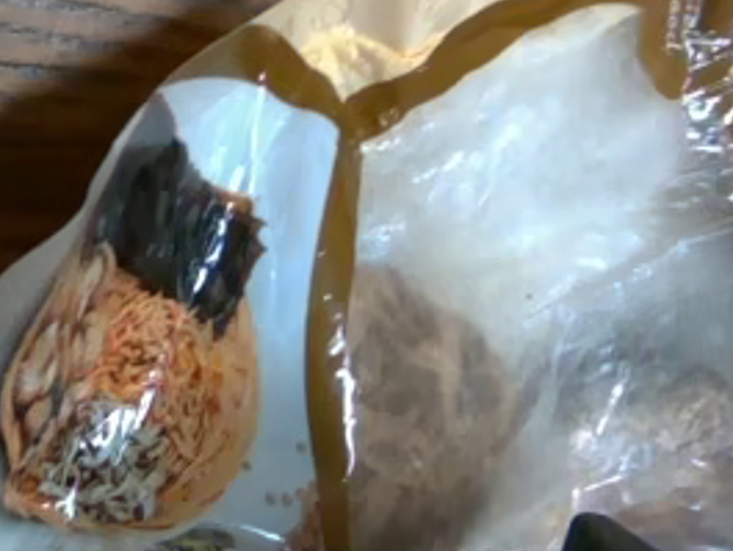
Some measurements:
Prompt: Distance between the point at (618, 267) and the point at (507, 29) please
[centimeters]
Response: I get 3.9 cm.

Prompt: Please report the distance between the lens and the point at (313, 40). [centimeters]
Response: I'd estimate 9.1 cm.

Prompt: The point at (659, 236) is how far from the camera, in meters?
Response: It's 0.133 m away.

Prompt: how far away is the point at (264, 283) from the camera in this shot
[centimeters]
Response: It's roughly 8.8 cm from the lens.

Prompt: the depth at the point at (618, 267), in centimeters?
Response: About 13.1 cm from the camera.

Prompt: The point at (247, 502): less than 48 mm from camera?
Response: no

